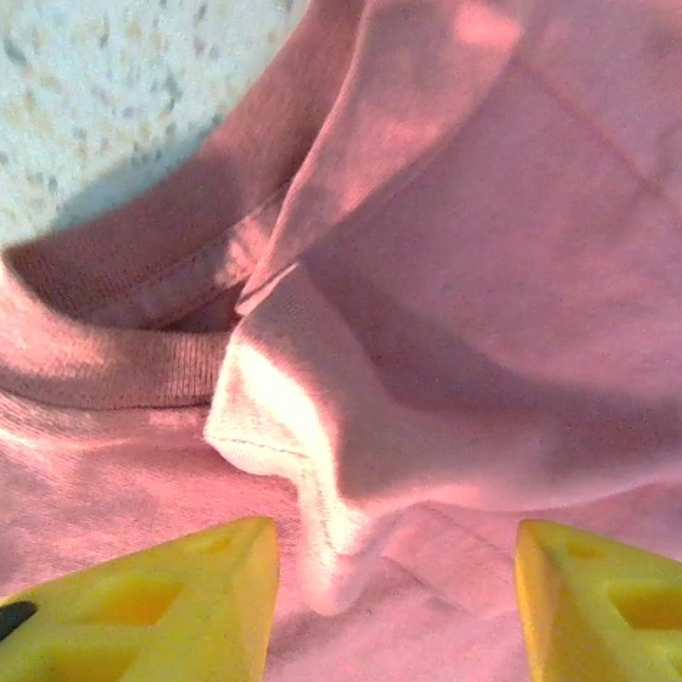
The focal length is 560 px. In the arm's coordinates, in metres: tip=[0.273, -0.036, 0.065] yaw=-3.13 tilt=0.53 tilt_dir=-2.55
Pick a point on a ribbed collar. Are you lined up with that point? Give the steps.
Ribbed collar: pixel (117, 366)
Going straight down, the gripper lands at: (350, 498)
Error right in the image ≈ -0.040 m
Error up in the image ≈ 0.024 m
Image right, in the arm's axes = (cos(yaw), sin(yaw)) = (cos(-3.13), sin(-3.13)) = (-1.000, -0.012)
Image up, in the arm's axes = (-sin(yaw), cos(yaw)) = (0.012, -1.000)
Move = error right * image right + error up * image up = -0.040 * (-1.000, -0.012) + 0.024 * (0.012, -1.000) = (0.040, -0.024) m
New position = tip + move = (0.273, -0.036) + (0.040, -0.024) = (0.313, -0.060) m
Distance to move = sqrt(0.040^2 + (-0.024)^2) = 0.047 m
Lined up (within 0.02 m)? 0.047 >= 0.02, so no
